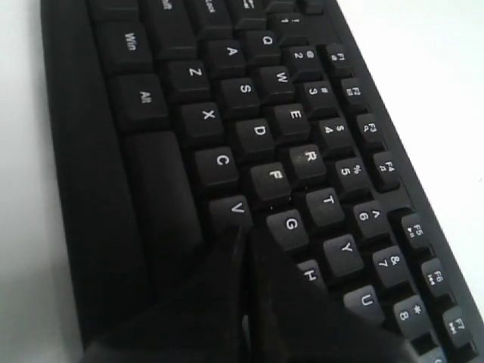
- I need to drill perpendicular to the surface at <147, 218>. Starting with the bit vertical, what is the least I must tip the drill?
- About 26 degrees
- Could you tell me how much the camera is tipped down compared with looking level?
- About 59 degrees
